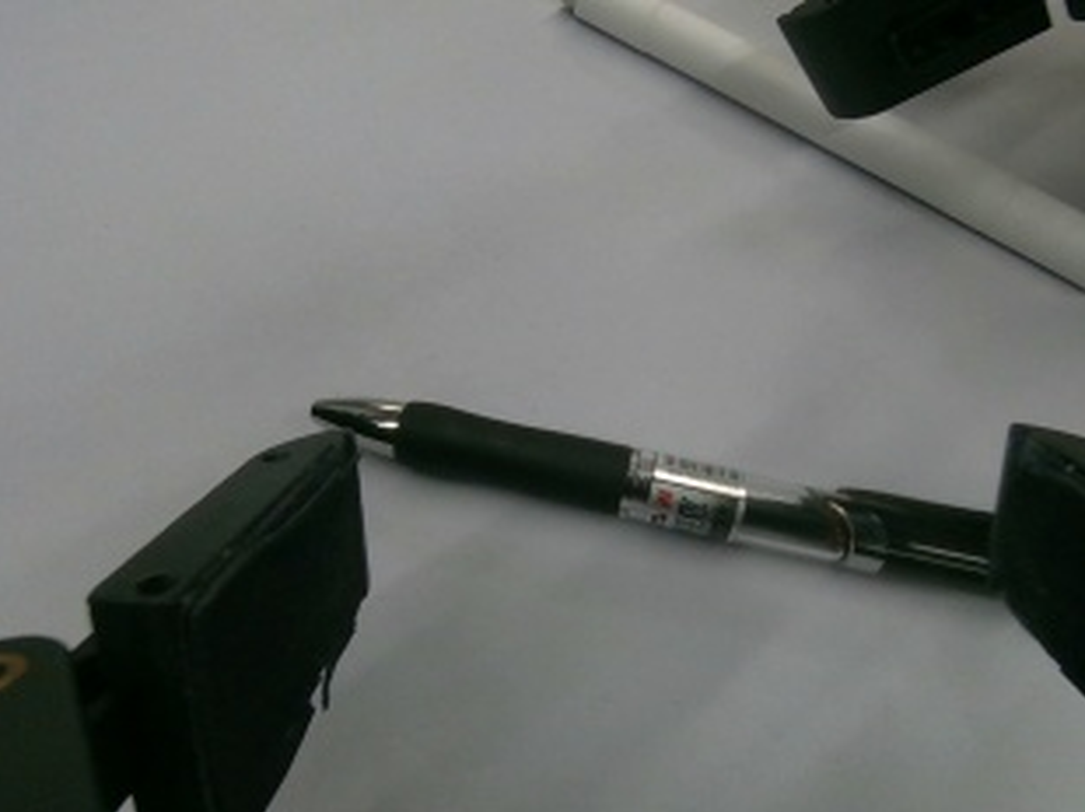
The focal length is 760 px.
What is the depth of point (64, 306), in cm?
14.0
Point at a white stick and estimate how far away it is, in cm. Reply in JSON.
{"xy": [992, 201], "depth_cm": 15.9}
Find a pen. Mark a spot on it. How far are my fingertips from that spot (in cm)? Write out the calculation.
Where the fingertips would meet: at (667, 464), depth ≈ 11.2 cm
Pen: at (862, 530), depth ≈ 12.4 cm
Ahead = object depth - fingertip depth = 12.4 - 11.2 = 1.2 cm
Right of the fingertips ≈ 3.3 cm
Down from the fingertips ≈ 1.2 cm
Distance = sqrt(ahead^2 + right^2 + down^2) = sqrt(1.2^2 + 3.3^2 + 1.2^2) = 3.7 cm
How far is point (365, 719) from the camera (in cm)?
11.1
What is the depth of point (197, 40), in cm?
17.7
